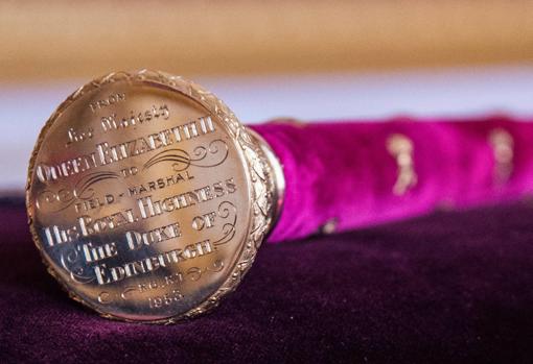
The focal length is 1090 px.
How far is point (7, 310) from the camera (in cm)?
20.7
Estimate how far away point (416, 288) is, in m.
0.230
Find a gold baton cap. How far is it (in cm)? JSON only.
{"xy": [149, 197], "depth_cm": 20.7}
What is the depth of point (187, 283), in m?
0.206
